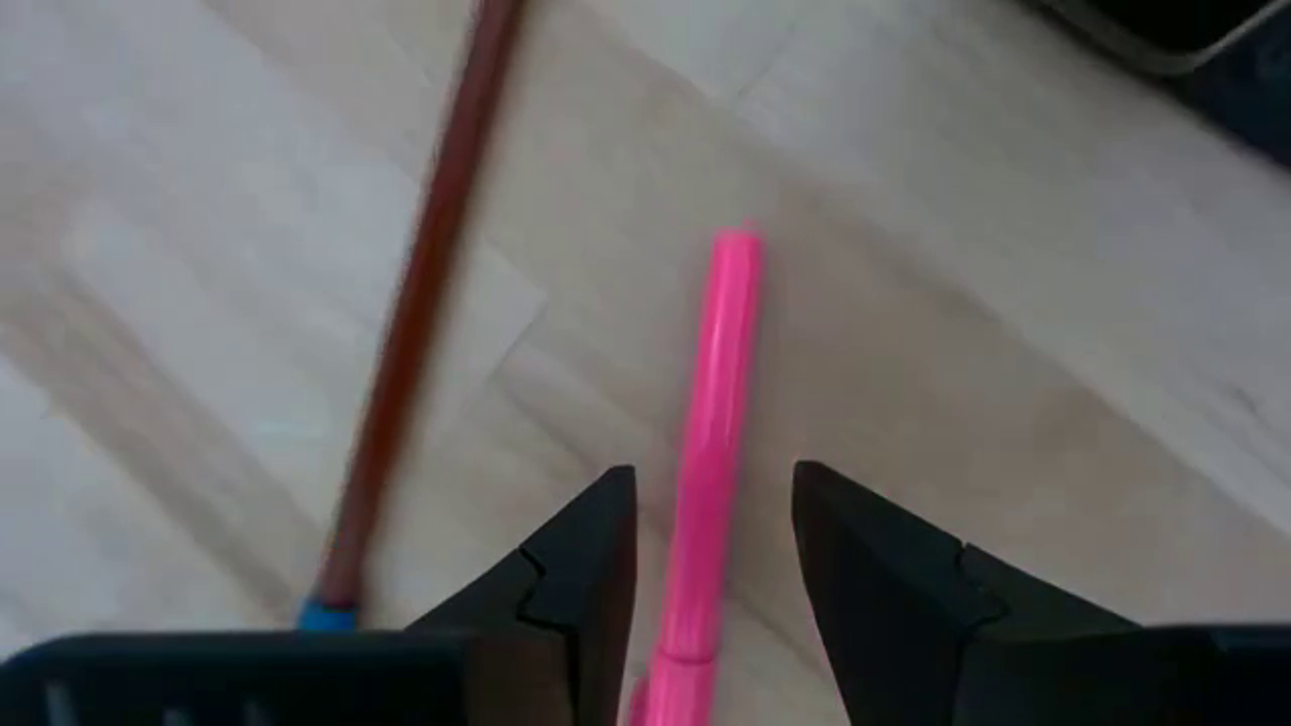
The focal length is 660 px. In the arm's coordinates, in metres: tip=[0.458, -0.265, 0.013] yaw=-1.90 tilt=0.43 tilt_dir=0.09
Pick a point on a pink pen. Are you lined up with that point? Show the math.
Pink pen: pixel (705, 422)
Going straight down, the gripper lands at: (718, 473)
Offset right in the image ≈ -0.002 m
Offset up in the image ≈ 0.010 m
Image right, in the arm's axes = (cos(yaw), sin(yaw)) = (cos(-1.90), sin(-1.90)) = (-0.323, -0.946)
Image up, in the arm's axes = (-sin(yaw), cos(yaw)) = (0.946, -0.323)
Move = offset right × image right + offset up × image up = -0.002 × (-0.323, -0.946) + 0.010 × (0.946, -0.323) = (0.010, -0.001) m
Goal = tip + move = (0.458, -0.265) + (0.010, -0.001) = (0.468, -0.266) m
Length of the move = √(0.010² + (-0.001)²) = 0.010 m
Lined up (within 0.02 m)? 0.010 < 0.02, so yes
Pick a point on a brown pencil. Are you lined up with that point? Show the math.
Brown pencil: pixel (414, 321)
Going straight down, the gripper lands at: (718, 473)
Offset right in the image ≈ -0.067 m
Offset up in the image ≈ 0.031 m
Image right, in the arm's axes = (cos(yaw), sin(yaw)) = (cos(-1.90), sin(-1.90)) = (-0.323, -0.946)
Image up, in the arm's axes = (-sin(yaw), cos(yaw)) = (0.946, -0.323)
Move = offset right × image right + offset up × image up = -0.067 × (-0.323, -0.946) + 0.031 × (0.946, -0.323) = (0.051, 0.053) m
Goal = tip + move = (0.458, -0.265) + (0.051, 0.053) = (0.509, -0.212) m
Length of the move = √(0.051² + 0.053²) = 0.074 m
Lined up (within 0.02 m)? 0.074 ≥ 0.02, so no
